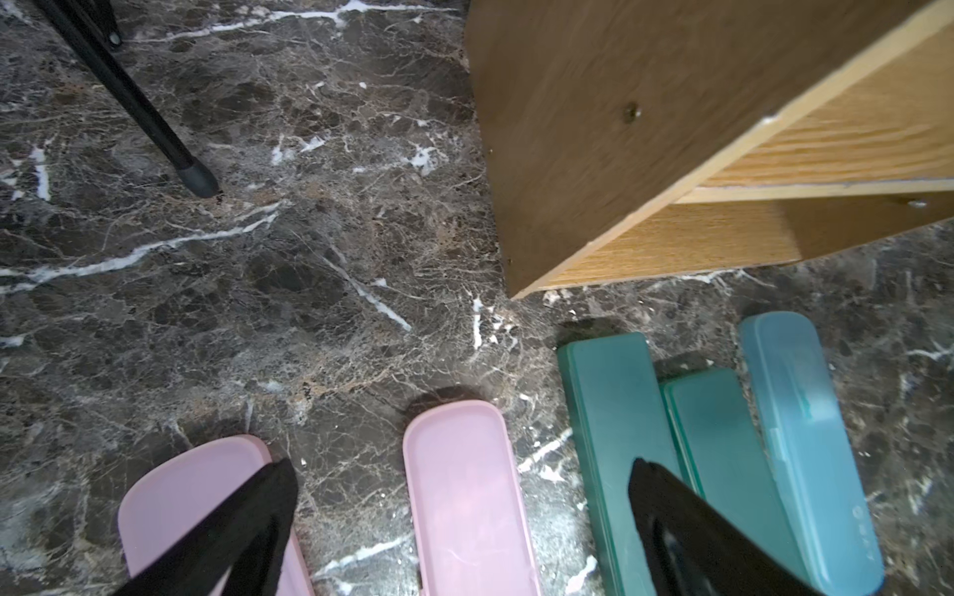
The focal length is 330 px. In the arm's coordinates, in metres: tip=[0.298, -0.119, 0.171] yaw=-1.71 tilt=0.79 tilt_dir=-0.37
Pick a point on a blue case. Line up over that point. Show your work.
Blue case: at (806, 439)
Going straight down, the gripper lands at: (421, 432)
Error right in the picture ≈ 0.327 m
Error up in the picture ≈ -0.012 m
Picture right, in the arm's axes = (cos(yaw), sin(yaw)) = (cos(-1.71), sin(-1.71)) = (-0.139, -0.990)
Picture up, in the arm's axes = (-sin(yaw), cos(yaw)) = (0.990, -0.139)
Move = error right × picture right + error up × picture up = 0.327 × (-0.139, -0.990) + (-0.012) × (0.990, -0.139) = (-0.057, -0.322) m
New position = tip + move = (0.298, -0.119) + (-0.057, -0.322) = (0.241, -0.441) m
Distance to move = √((-0.057)² + (-0.322)²) = 0.327 m
Already lined up (within 0.02 m)? 0.327 ≥ 0.02, so no
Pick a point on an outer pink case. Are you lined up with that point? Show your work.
Outer pink case: at (475, 551)
Going straight down, the gripper lands at: (421, 432)
Error right in the picture ≈ 0.037 m
Error up in the picture ≈ -0.068 m
Picture right, in the arm's axes = (cos(yaw), sin(yaw)) = (cos(-1.71), sin(-1.71)) = (-0.139, -0.990)
Picture up, in the arm's axes = (-sin(yaw), cos(yaw)) = (0.990, -0.139)
Move = error right × picture right + error up × picture up = 0.037 × (-0.139, -0.990) + (-0.068) × (0.990, -0.139) = (-0.072, -0.027) m
New position = tip + move = (0.298, -0.119) + (-0.072, -0.027) = (0.226, -0.146) m
Distance to move = √((-0.072)² + (-0.027)²) = 0.077 m
Lined up (within 0.02 m)? 0.077 ≥ 0.02, so no
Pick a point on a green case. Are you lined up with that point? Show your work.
Green case: at (614, 400)
Going straight down, the gripper lands at: (421, 432)
Error right in the picture ≈ 0.142 m
Error up in the picture ≈ 0.019 m
Picture right, in the arm's axes = (cos(yaw), sin(yaw)) = (cos(-1.71), sin(-1.71)) = (-0.139, -0.990)
Picture up, in the arm's axes = (-sin(yaw), cos(yaw)) = (0.990, -0.139)
Move = error right × picture right + error up × picture up = 0.142 × (-0.139, -0.990) + 0.019 × (0.990, -0.139) = (-0.001, -0.143) m
New position = tip + move = (0.298, -0.119) + (-0.001, -0.143) = (0.297, -0.262) m
Distance to move = √((-0.001)² + (-0.143)²) = 0.143 m
Lined up (within 0.02 m)? 0.143 ≥ 0.02, so no
